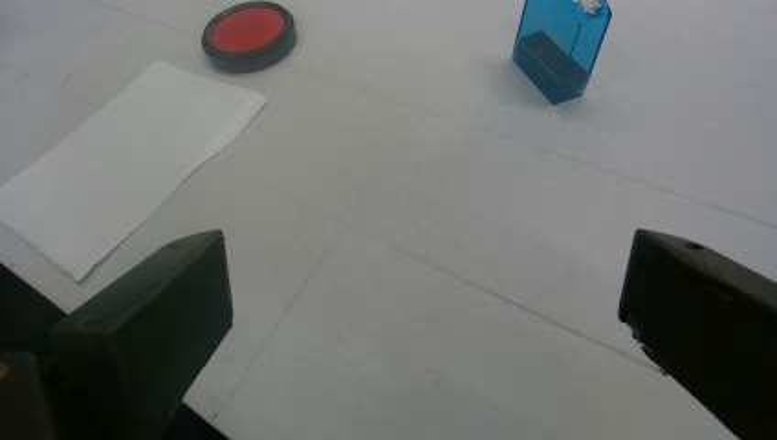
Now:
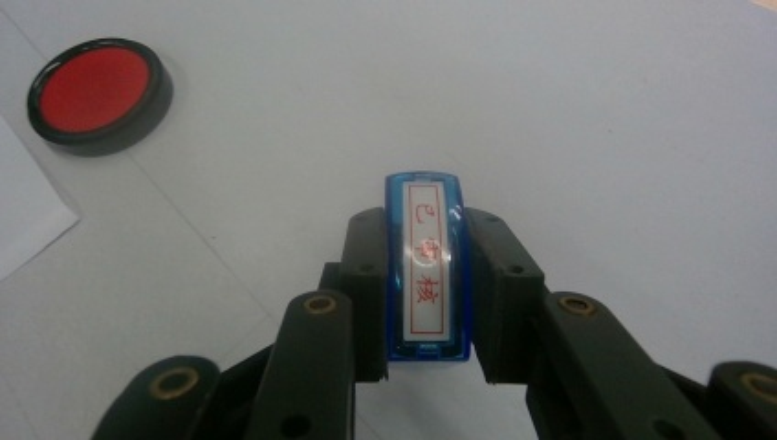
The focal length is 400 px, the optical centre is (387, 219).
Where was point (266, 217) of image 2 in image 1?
[396, 69]
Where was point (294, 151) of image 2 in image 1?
[396, 36]
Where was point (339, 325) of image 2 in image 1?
on the gripper
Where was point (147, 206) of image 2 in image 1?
[311, 84]
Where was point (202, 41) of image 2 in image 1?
out of view
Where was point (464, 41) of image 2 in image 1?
out of view
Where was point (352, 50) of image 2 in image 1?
out of view
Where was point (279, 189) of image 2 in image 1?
[397, 55]
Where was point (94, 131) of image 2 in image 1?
[261, 47]
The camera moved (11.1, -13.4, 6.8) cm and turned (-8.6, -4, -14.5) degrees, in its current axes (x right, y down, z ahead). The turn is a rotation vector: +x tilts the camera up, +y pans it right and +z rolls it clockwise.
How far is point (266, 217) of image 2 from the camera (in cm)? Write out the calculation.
In image 1: (396, 69)
Lens distortion: small
Without the rotation = (396, 69) rotated by (8.6, 4, 14.5) degrees = (474, 7)
Disparity in y = 7 - 217 = -210 px
Pixels from centre = 7 - 219 = -212 px
Depth = (focal length × move down - pixels from centre × move ahead) / disparity = (400 × (-13.4) - (-212) × 6.8) / (-210) = (-5360 - (-1441.6)) / (-210) = -3918.4 / (-210) = 18.7 cm
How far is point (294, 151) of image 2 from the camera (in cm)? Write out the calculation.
In image 1: (396, 36)
Lens distortion: small
Without the rotation = (396, 36) rotated by (8.6, 4, 14.5) degrees = (484, -31)
Disparity in x = 484 - 294 = 190 px
Pixels from centre = 484 - 387 = 97 px
Depth = (focal length × move right - pixels from centre × move ahead) / disparity = (400 × 11.1 - 97 × 6.8) / 190 = (4440 - 659.6) / 190 = 3780.4 / 190 = 19.9 cm
